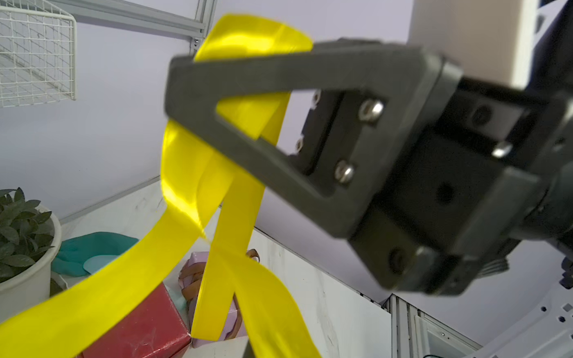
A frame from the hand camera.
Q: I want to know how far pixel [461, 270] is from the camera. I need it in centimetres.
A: It's about 9.0 cm away.
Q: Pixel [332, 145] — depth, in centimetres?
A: Roughly 10.5 cm.
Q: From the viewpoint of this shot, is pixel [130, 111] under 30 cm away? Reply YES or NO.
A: NO
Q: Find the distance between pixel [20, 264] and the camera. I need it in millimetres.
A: I'd estimate 272 mm.
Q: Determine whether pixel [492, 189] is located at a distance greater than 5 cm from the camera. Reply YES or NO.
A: YES
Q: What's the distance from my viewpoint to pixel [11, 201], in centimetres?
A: About 31.0 cm.
